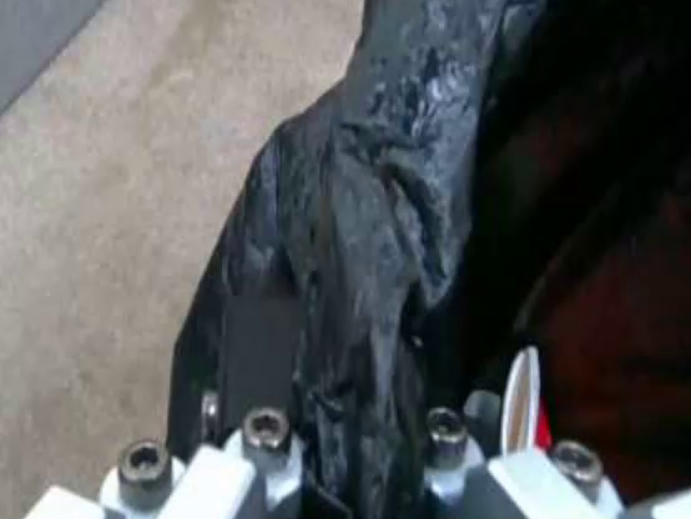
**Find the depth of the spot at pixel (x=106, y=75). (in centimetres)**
62.2

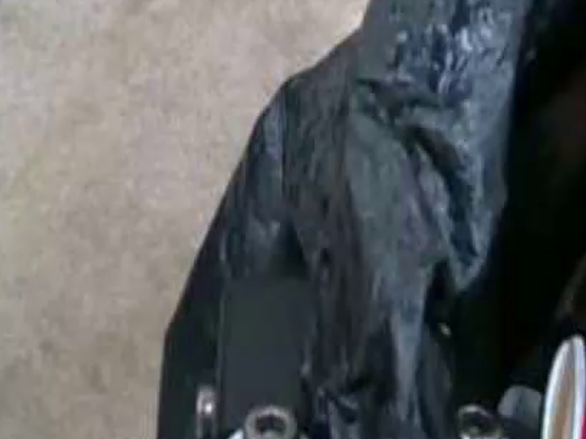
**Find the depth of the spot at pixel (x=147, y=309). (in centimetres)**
50.4

